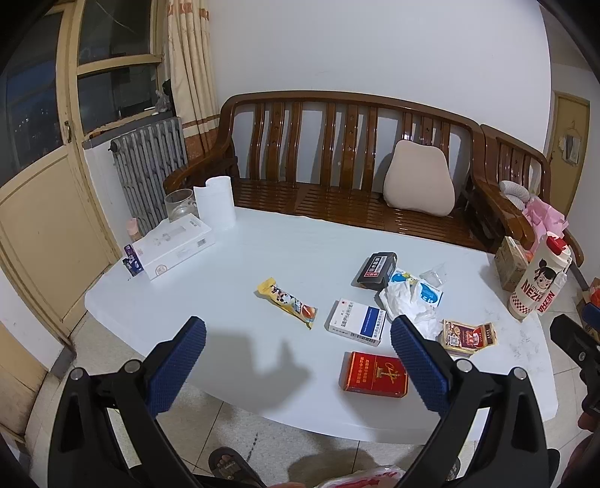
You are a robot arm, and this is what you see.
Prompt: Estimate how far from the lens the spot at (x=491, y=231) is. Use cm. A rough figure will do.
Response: 80

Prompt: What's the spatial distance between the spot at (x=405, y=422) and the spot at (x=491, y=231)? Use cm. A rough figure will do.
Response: 101

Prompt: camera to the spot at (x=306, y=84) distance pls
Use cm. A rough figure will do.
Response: 113

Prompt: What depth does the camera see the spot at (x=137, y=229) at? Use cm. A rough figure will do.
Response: 47

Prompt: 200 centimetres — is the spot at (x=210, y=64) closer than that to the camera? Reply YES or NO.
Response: YES

